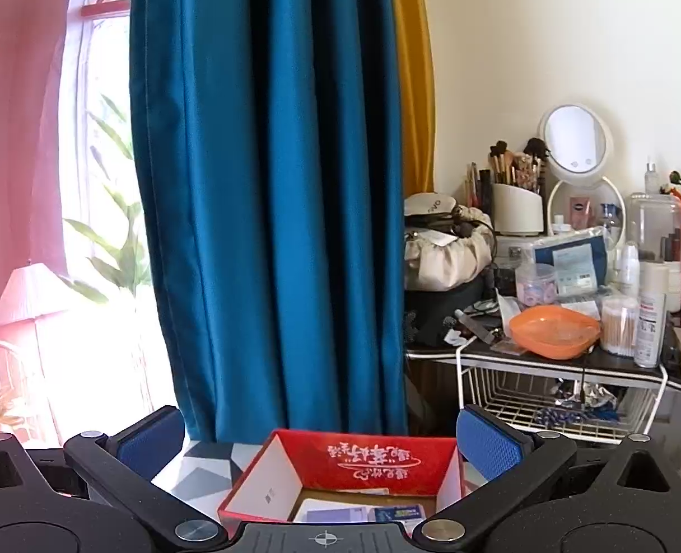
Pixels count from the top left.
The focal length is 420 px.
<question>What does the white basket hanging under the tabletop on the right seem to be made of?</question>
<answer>It seems to be made of white-coated metal wire.</answer>
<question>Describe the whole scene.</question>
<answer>A gripper with blue pads is positioned at an open red box holding a few small packages. Behind it hang blue, yellow and pink curtains beside a bright window with a plant and a lamp. On the right is a cluttered table with makeup brushes, a mirror, bottles and an orange bowl.</answer>
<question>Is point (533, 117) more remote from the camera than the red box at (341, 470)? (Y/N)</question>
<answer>Y</answer>
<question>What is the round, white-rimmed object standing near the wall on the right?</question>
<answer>It is a vanity mirror.</answer>
